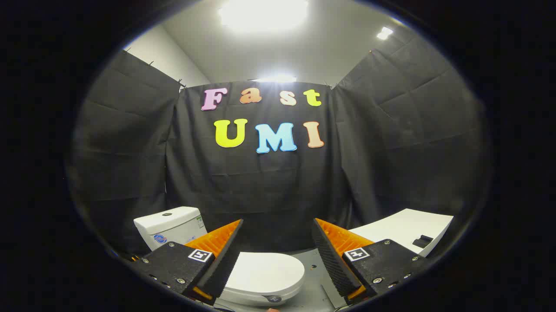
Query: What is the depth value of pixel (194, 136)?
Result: 1143 mm
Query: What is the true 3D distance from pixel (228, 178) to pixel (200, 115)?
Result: 807 mm
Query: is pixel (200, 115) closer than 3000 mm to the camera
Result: yep
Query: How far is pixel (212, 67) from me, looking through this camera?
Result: 2181 mm
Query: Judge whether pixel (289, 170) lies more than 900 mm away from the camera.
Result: yep
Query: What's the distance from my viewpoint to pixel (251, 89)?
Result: 1404 mm
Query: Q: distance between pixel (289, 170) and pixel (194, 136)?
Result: 960 mm
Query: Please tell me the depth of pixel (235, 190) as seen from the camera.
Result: 1082 mm
